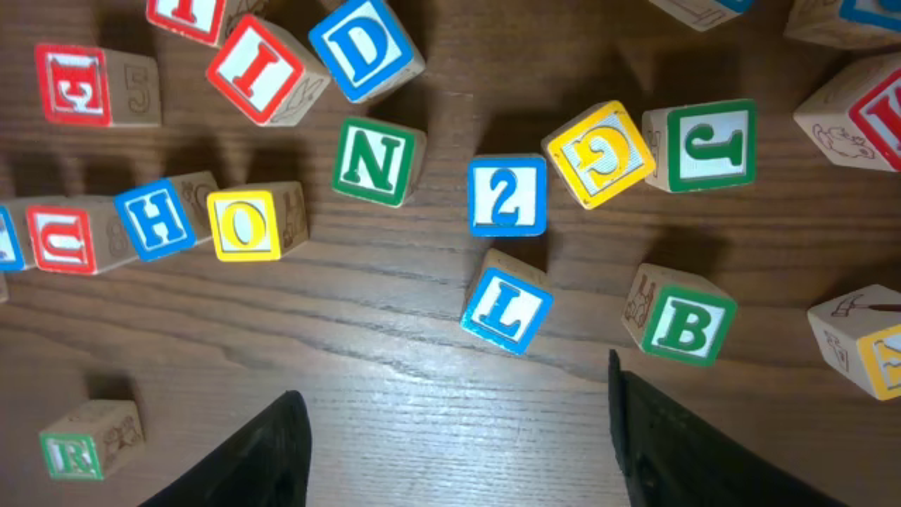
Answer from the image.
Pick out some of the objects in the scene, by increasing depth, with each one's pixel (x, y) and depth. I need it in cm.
- wooden alphabet block: [855, 119]; 15.5 cm
- wooden alphabet block: [713, 145]; 16.3 cm
- wooden alphabet block: [363, 44]; 16.7 cm
- wooden alphabet block: [601, 154]; 16.7 cm
- wooden alphabet block: [262, 69]; 17.3 cm
- wooden alphabet block: [507, 195]; 17.5 cm
- wooden alphabet block: [858, 333]; 17.7 cm
- wooden alphabet block: [377, 162]; 17.7 cm
- wooden alphabet block: [669, 313]; 18.1 cm
- wooden alphabet block: [78, 85]; 18.3 cm
- wooden alphabet block: [510, 299]; 18.6 cm
- wooden alphabet block: [263, 221]; 18.9 cm
- wooden alphabet block: [161, 218]; 19.4 cm
- wooden alphabet block: [80, 234]; 20.1 cm
- wooden alphabet block: [97, 438]; 23.5 cm

